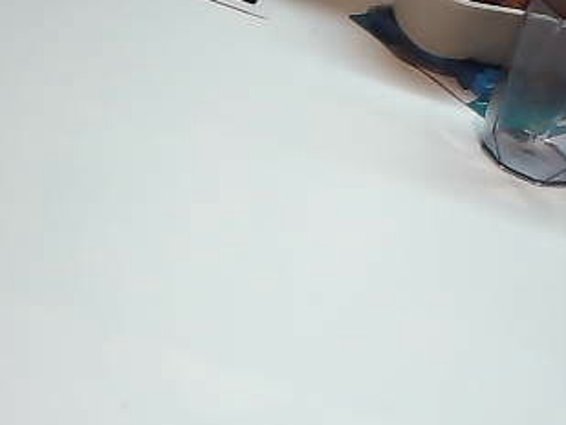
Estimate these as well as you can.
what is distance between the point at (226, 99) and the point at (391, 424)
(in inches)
About 9.2 in.
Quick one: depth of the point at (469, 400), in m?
About 0.340 m.
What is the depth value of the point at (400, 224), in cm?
About 42.9 cm.
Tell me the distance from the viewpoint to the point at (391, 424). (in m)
About 0.320 m.
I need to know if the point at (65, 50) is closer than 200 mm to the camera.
No.
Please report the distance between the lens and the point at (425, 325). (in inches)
About 14.6 in.
